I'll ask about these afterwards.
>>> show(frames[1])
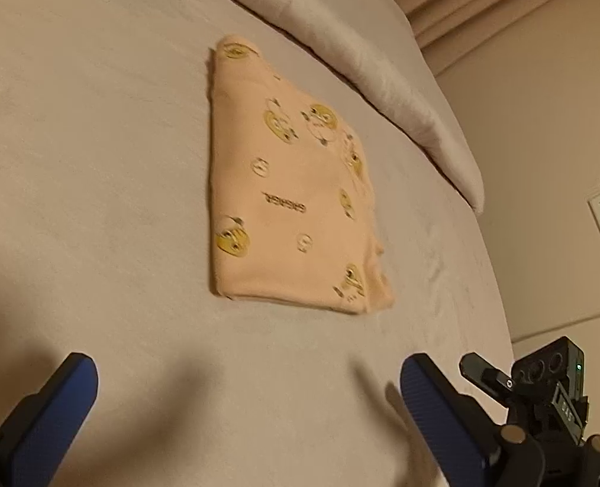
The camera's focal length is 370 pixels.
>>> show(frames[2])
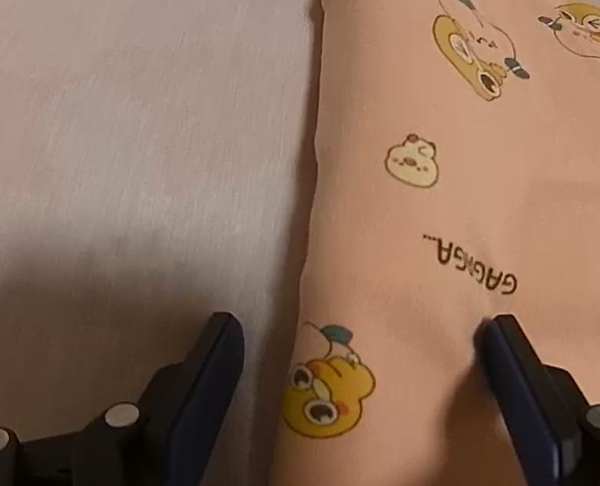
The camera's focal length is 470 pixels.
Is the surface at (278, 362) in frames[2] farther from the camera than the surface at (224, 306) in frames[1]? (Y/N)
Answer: N.
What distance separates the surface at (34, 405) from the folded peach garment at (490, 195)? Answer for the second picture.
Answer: Approx. 124 millimetres.
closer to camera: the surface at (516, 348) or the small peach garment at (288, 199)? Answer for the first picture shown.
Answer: The small peach garment at (288, 199).
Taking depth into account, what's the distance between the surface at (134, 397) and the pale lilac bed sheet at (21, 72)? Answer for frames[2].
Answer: Approx. 104 millimetres.
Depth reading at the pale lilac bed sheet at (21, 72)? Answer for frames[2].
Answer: Approx. 125 millimetres.
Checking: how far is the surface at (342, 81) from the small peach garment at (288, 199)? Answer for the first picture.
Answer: Approx. 372 millimetres.
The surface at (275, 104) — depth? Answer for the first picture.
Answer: Approx. 285 millimetres.
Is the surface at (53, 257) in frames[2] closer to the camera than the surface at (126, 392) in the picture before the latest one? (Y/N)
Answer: Y.
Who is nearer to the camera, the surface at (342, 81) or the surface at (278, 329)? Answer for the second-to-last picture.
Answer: The surface at (278, 329).
